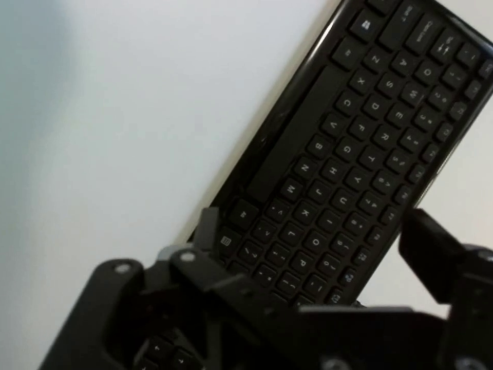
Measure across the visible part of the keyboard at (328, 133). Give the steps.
Physical size ≈ 13.5 cm
Opposite edges: (278, 100), (422, 196)
Apparent size = √((422 - 278)² + (196 - 100)²) = 173 px
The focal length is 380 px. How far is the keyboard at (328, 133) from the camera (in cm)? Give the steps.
Distance = focal length × physical size / apparent size = 380 × 13.5 / 173 = 29.7 cm
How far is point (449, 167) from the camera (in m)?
0.315
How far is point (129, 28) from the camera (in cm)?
26.5
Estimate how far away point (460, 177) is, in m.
0.317
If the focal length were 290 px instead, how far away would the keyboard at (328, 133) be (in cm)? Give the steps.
Distance = focal length × physical size / apparent size = 290 × 13.5 / 173 = 22.6 cm
